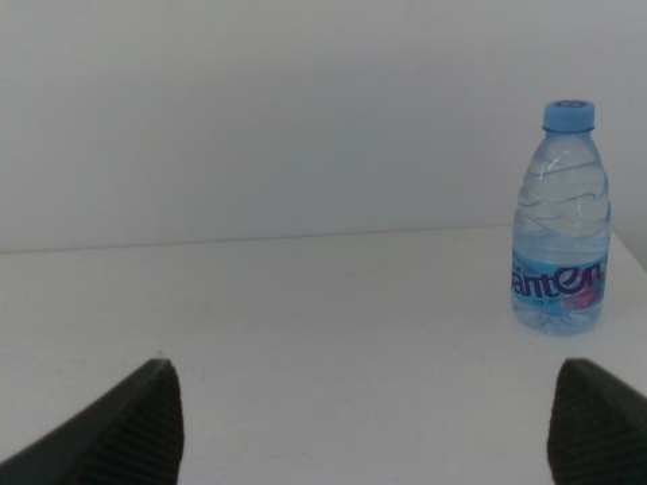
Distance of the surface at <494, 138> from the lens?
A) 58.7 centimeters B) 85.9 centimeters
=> A
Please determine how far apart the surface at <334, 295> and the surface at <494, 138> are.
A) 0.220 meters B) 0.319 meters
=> A
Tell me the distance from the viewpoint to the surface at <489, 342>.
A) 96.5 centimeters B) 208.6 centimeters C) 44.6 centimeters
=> C
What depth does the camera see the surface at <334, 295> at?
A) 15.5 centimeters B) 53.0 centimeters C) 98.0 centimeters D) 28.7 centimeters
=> B
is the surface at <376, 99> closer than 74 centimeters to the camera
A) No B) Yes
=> B
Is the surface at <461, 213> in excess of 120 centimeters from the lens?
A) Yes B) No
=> B
